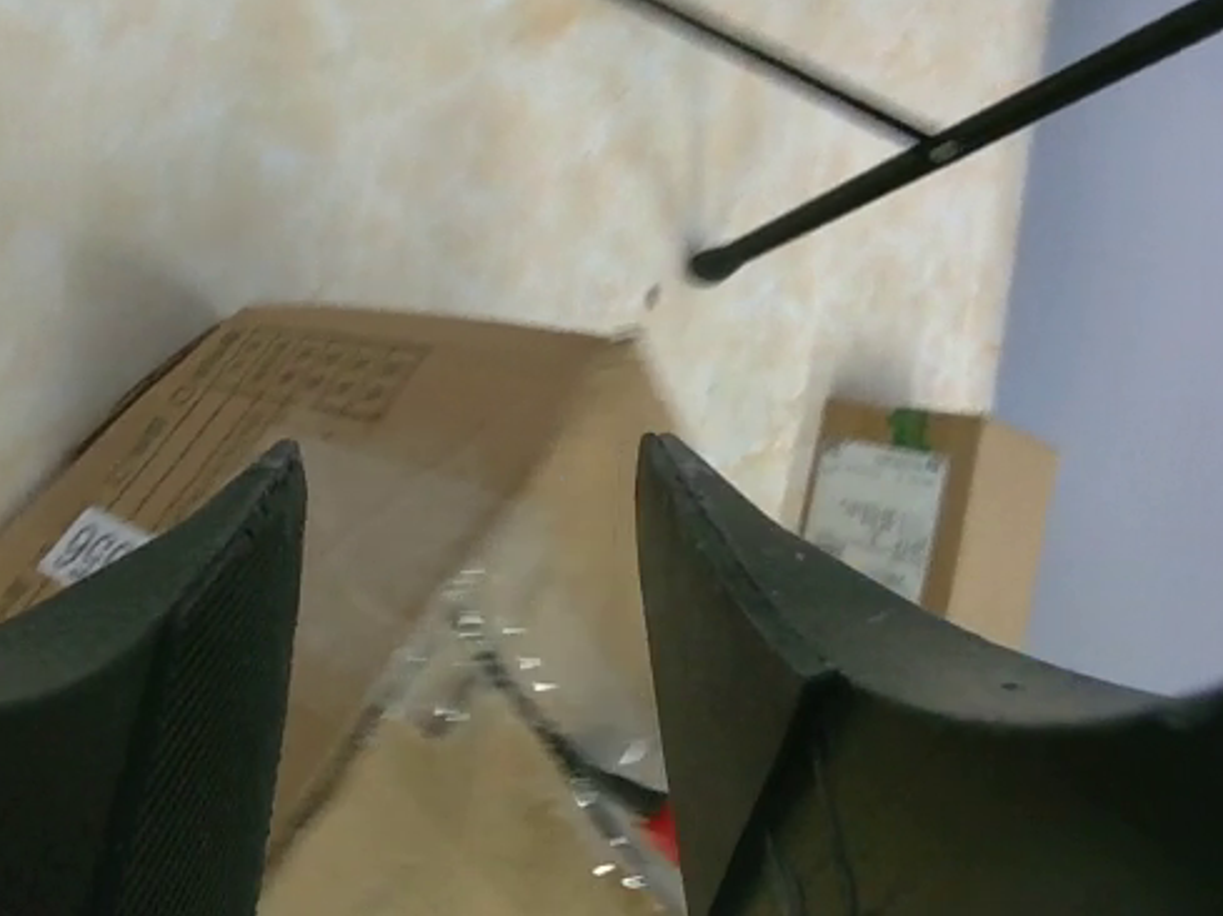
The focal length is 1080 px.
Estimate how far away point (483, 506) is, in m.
0.210
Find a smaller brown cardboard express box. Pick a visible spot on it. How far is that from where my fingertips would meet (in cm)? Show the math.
Where the fingertips would meet: at (478, 461), depth ≈ 14.9 cm
Smaller brown cardboard express box: at (934, 481), depth ≈ 59.8 cm
Ahead = object depth − fingertip depth = 59.8 − 14.9 = 44.9 cm
Right of the fingertips ≈ 25.3 cm
Down from the fingertips ≈ 7.0 cm
Distance = √(ahead² + right² + down²) = √(44.9² + 25.3² + 7.0²) = 52.0 cm
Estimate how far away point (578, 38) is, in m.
0.481
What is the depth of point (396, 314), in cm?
28.2
